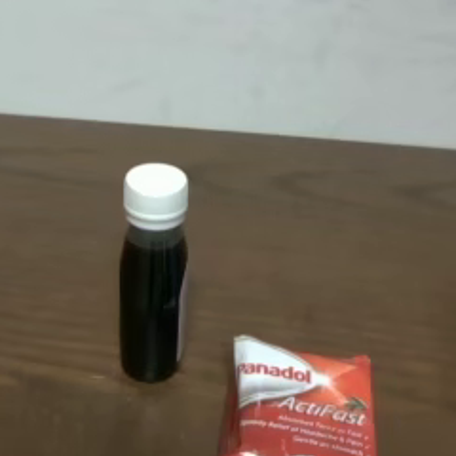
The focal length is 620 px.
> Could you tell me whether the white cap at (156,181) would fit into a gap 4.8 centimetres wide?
Yes.
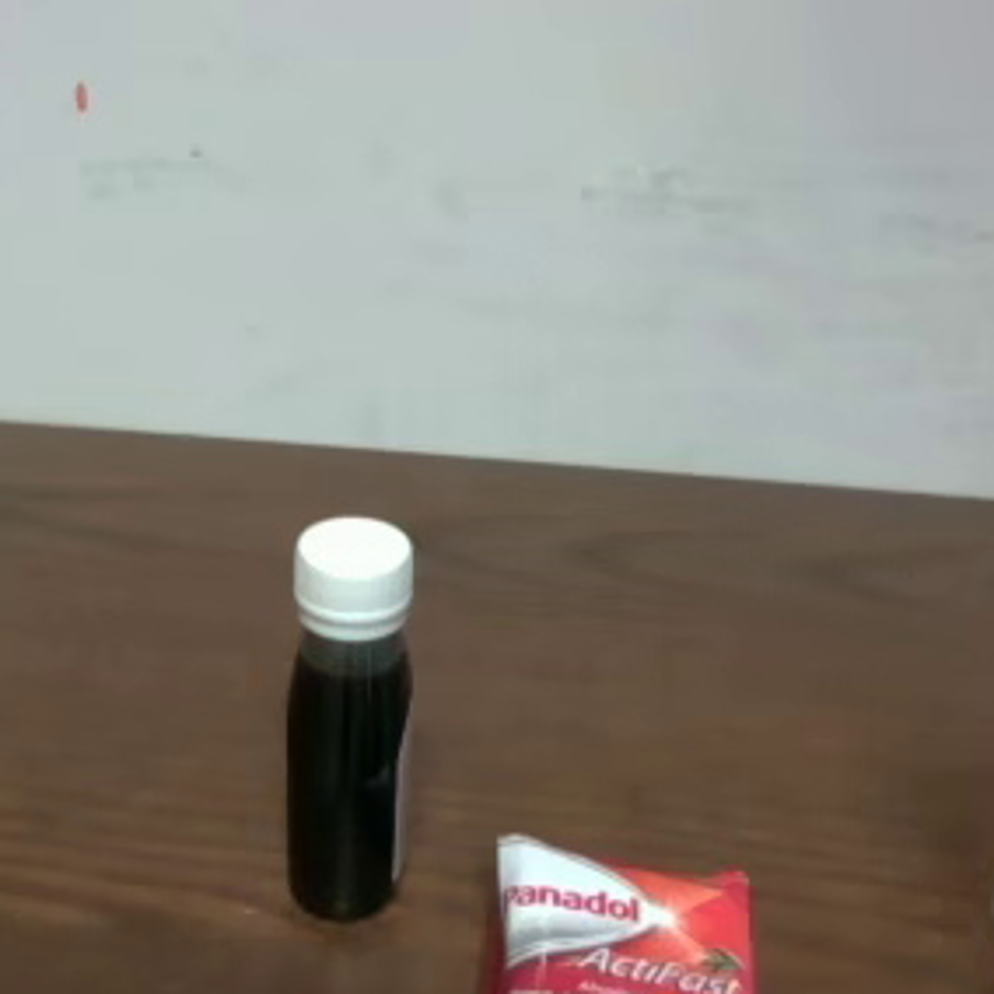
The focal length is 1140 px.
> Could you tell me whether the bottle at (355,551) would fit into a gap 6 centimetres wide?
Yes.
